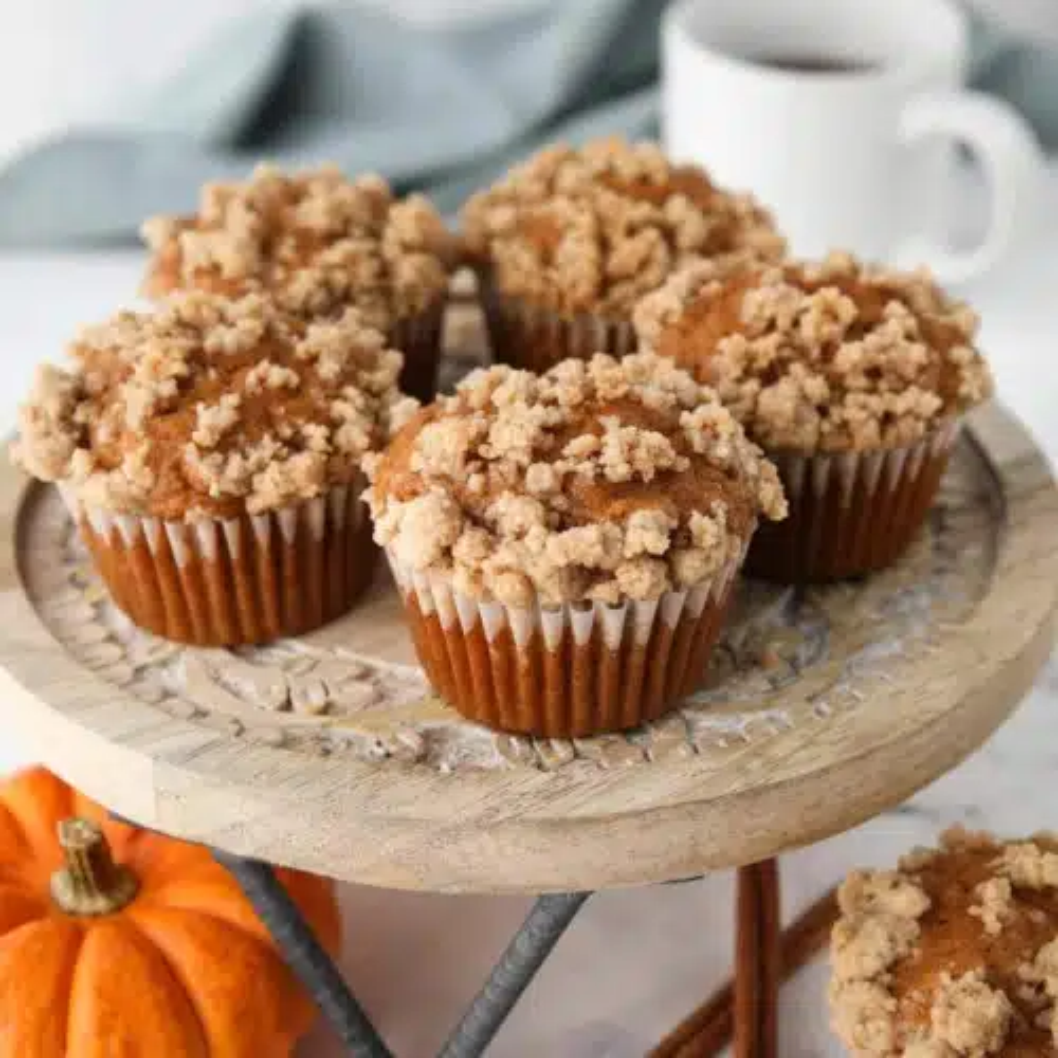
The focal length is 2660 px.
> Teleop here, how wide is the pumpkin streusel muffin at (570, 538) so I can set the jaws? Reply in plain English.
roughly 7.4 centimetres
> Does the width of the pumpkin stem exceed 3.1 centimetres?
no
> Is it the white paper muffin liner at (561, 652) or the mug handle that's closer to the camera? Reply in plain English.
Pretty sure it's the white paper muffin liner.
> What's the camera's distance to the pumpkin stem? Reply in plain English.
I'd say 53.9 centimetres.
